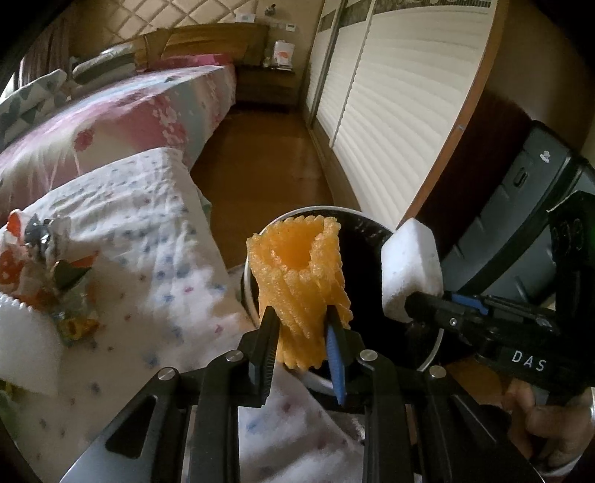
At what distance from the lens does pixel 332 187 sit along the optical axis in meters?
1.102

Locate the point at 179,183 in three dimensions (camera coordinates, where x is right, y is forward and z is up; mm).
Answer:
(-133, 218, 78)

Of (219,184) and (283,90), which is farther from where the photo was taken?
(283,90)

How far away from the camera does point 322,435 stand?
0.337ft

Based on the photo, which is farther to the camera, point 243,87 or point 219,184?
point 243,87

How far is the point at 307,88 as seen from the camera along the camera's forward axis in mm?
1760

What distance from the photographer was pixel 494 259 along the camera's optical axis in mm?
365

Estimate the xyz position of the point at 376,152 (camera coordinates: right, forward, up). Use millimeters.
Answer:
(255, 688, 342)

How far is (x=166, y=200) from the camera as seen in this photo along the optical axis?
19.0 centimetres

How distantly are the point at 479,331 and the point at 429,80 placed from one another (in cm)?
60.9

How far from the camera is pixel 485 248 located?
1.288 ft

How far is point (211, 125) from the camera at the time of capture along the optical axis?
3.382ft

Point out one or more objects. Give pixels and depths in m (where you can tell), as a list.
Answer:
- white block [411,268]: 0.152 m
- round white trash bin [320,210]
- white dotted quilt [149,230]: 0.164 m
- orange foam net sleeve [298,268]

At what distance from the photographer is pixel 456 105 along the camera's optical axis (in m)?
0.319

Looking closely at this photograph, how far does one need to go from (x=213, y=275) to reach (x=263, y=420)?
0.104m

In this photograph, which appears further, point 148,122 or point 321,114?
point 321,114

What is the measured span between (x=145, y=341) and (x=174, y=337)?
2.1 centimetres

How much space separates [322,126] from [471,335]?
153.0 cm
